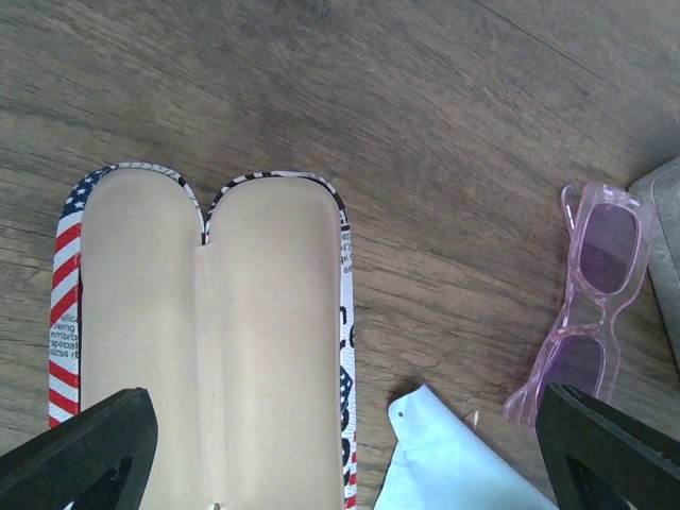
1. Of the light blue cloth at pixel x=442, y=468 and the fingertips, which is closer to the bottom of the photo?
the light blue cloth at pixel x=442, y=468
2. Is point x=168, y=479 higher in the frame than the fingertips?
no
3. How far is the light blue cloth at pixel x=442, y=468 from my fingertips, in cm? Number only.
15.3
